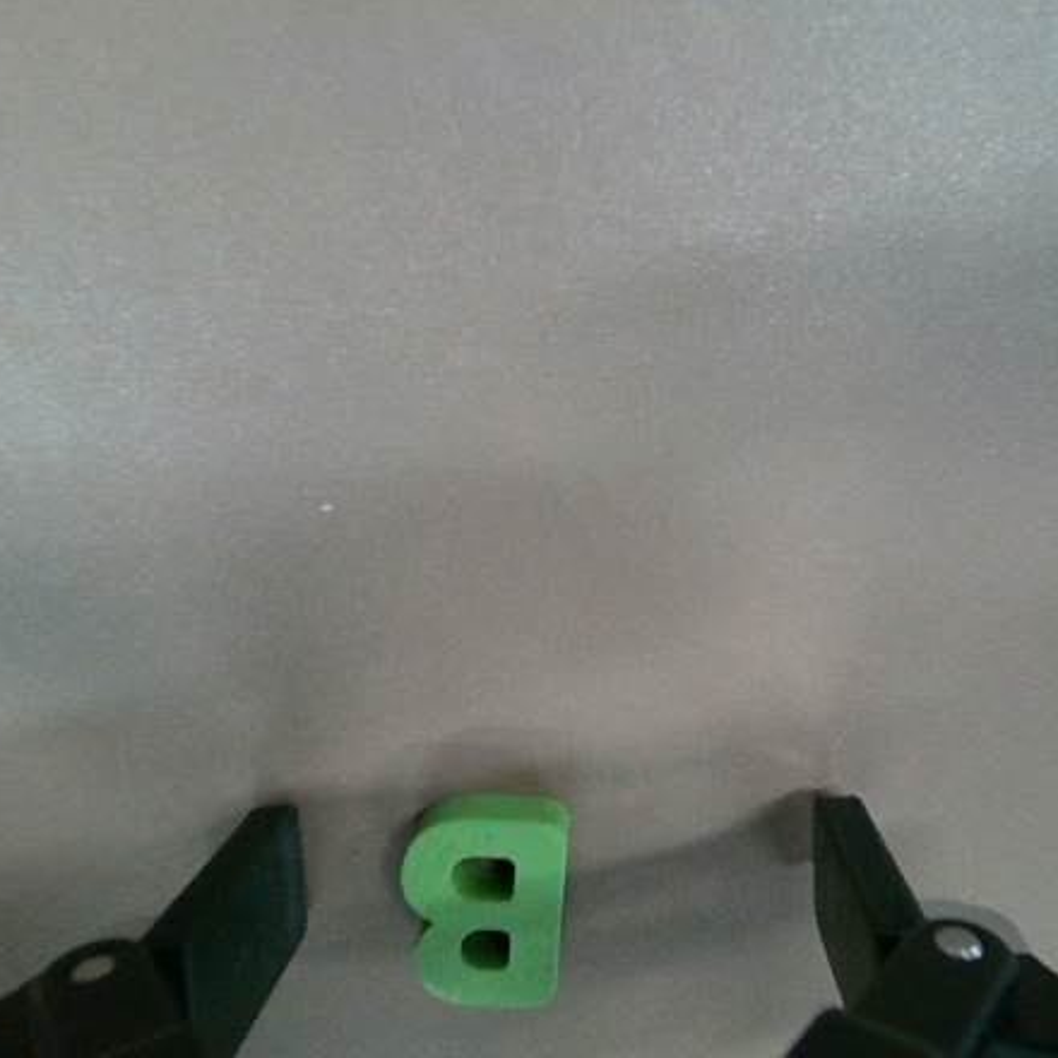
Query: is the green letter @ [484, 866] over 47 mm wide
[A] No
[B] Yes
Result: A
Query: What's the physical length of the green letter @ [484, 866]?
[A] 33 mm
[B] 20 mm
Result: A
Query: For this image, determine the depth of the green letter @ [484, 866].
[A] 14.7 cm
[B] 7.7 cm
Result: A
